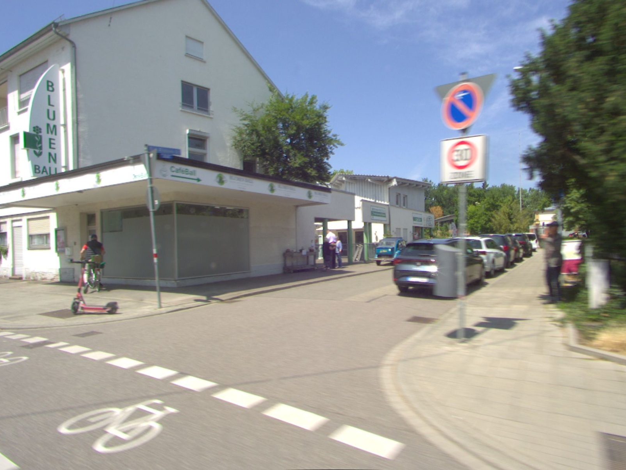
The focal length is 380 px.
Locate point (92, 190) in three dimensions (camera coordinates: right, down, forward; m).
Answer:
(-6.80, -1.31, 12.25)

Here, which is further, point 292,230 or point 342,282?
point 292,230

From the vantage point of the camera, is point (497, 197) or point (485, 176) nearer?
point (485, 176)

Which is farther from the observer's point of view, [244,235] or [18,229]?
[18,229]

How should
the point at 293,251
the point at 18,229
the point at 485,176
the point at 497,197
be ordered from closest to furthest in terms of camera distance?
the point at 485,176
the point at 293,251
the point at 18,229
the point at 497,197

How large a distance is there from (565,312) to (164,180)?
9727mm

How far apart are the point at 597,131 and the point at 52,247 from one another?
770 inches

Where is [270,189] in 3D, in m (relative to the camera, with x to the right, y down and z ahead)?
(-1.45, -1.49, 13.37)

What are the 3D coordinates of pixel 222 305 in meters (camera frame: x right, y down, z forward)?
(-2.24, 1.68, 9.64)

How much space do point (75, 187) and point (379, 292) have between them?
948 cm

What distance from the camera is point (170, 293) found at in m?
11.5

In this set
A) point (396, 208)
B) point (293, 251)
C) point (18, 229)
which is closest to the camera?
point (293, 251)

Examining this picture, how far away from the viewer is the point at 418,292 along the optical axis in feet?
34.8

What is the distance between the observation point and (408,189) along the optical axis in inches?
1410

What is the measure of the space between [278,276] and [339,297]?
261 inches

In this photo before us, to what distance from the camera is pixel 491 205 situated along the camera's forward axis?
55.6 meters

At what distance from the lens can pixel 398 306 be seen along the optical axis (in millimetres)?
8619

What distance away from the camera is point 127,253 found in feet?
46.6

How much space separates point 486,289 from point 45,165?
1680 centimetres

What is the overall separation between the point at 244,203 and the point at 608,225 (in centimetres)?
1221

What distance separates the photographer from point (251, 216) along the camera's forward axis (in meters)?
15.8

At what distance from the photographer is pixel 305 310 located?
27.0 ft

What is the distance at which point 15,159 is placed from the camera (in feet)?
64.1
